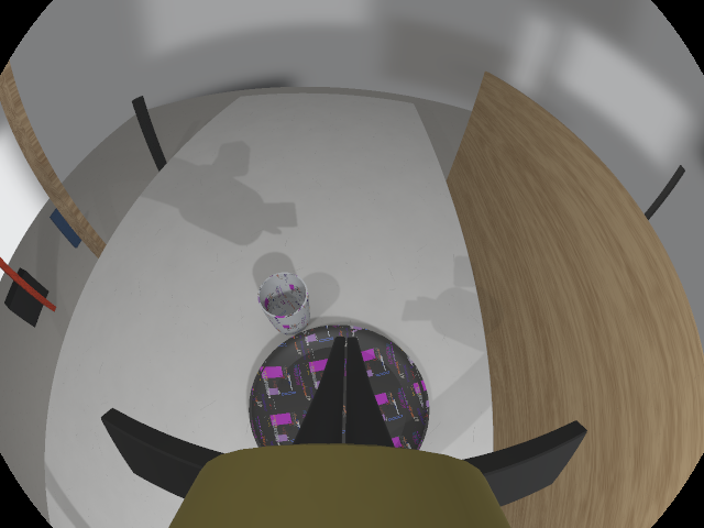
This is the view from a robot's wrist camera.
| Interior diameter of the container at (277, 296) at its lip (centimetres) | 5 centimeters |
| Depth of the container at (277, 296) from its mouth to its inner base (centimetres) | 6 centimeters |
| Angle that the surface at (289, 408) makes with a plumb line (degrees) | 90° |
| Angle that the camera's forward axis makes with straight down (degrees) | 35° |
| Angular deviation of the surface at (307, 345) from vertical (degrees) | 62° |
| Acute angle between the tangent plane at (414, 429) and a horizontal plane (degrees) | 32° |
